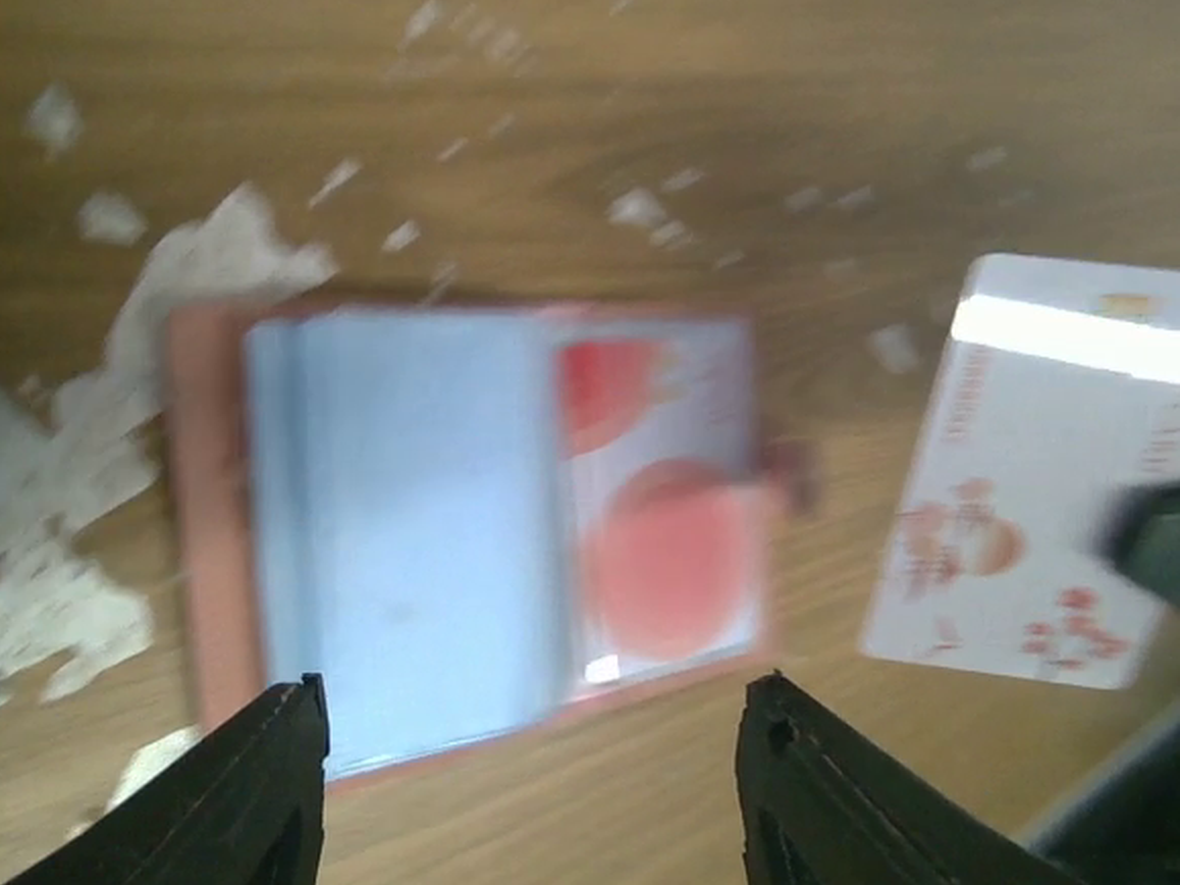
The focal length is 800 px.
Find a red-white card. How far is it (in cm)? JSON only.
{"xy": [1054, 400], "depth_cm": 14.1}
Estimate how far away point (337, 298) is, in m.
0.172
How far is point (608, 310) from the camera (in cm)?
20.8
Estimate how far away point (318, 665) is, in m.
0.161
